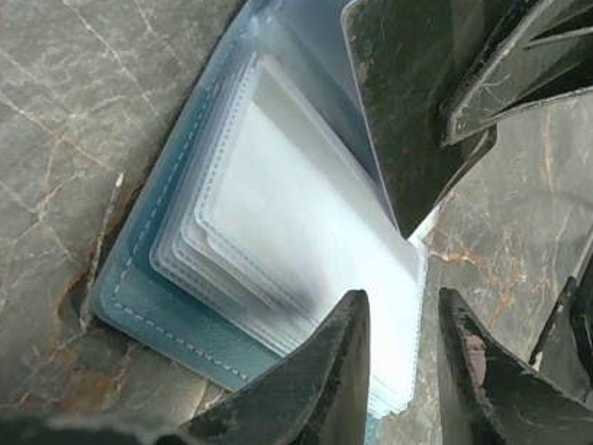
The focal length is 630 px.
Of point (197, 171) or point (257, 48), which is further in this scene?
point (257, 48)

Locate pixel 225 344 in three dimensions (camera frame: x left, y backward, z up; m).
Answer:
(0.015, -0.146, -0.027)

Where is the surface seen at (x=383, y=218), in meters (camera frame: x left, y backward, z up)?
(-0.027, -0.192, 0.001)

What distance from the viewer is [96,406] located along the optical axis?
0.13 m

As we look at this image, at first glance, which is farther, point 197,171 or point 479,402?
point 197,171

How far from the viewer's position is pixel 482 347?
101mm

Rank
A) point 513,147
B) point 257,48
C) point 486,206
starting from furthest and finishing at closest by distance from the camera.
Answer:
point 513,147
point 486,206
point 257,48

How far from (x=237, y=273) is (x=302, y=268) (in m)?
0.02

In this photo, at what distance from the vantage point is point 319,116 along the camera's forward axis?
17.4 cm

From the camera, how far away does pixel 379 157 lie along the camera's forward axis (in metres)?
0.17

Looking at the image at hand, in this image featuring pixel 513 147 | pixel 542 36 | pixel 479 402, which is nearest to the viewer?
pixel 479 402

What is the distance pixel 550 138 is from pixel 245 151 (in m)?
0.27

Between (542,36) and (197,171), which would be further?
(542,36)

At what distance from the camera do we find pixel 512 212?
302mm

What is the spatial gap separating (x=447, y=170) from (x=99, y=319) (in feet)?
0.39

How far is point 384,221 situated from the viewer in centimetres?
19.1

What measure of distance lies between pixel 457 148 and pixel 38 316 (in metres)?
0.13

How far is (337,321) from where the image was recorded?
12.2cm

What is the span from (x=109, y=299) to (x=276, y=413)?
0.194 ft

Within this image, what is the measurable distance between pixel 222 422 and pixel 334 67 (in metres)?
0.13

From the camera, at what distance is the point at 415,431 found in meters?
0.22

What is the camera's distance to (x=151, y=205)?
0.14 meters

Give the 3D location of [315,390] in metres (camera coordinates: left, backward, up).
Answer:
(-0.003, -0.089, -0.024)
